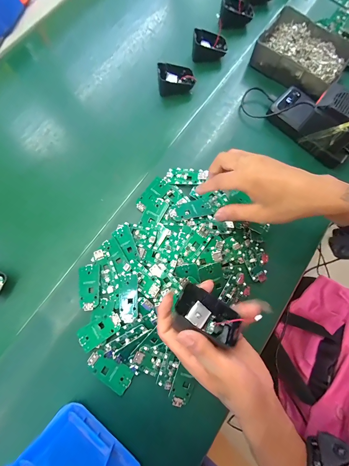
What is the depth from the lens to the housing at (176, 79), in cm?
42.5
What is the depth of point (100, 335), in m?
0.307
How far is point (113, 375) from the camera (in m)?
0.301
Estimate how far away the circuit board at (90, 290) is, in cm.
32.9
